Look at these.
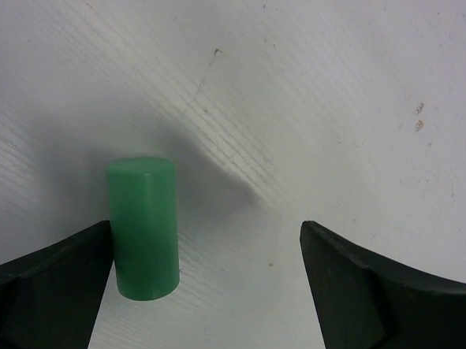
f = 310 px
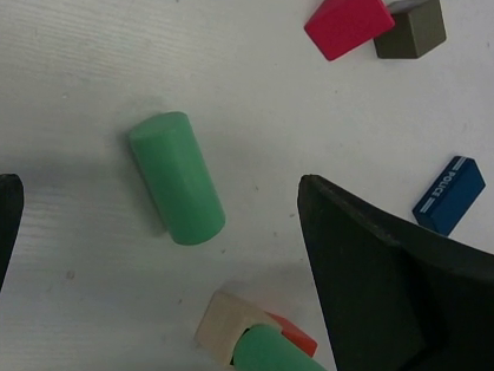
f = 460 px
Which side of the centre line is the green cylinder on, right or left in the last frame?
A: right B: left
B
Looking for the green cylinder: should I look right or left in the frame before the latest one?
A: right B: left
B
